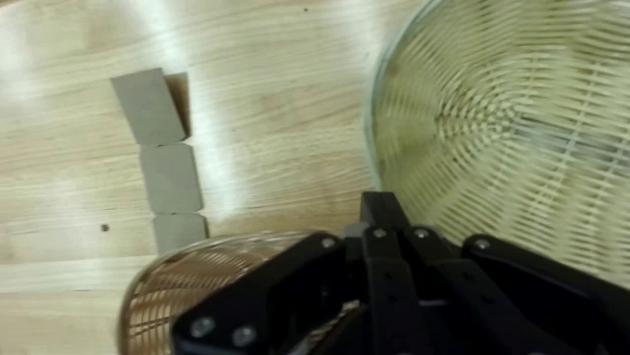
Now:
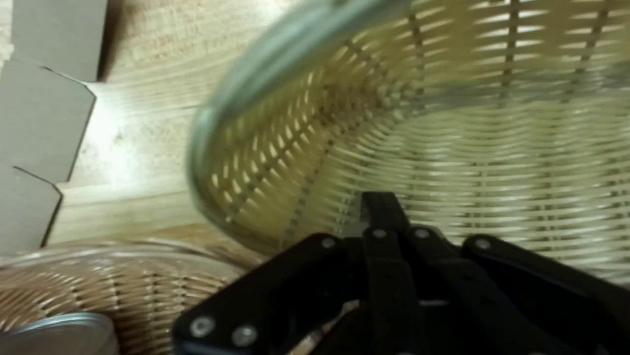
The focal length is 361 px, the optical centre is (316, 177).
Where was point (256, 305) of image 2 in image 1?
on the gripper
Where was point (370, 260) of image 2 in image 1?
on the gripper
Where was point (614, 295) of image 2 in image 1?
on the gripper
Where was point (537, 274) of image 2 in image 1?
on the gripper
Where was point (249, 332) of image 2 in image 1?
on the gripper
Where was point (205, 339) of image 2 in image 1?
on the gripper
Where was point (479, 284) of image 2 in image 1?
on the gripper
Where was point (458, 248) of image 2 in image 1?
on the gripper
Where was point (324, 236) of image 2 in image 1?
on the gripper
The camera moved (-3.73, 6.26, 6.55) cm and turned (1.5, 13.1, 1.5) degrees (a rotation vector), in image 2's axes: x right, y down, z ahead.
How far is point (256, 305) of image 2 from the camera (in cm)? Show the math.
In image 1: it moves with the camera, so can't triangulate
Depth by eye ≈ 9.0 cm
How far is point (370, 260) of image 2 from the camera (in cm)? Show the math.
In image 1: it moves with the camera, so can't triangulate
Depth by eye ≈ 10.3 cm
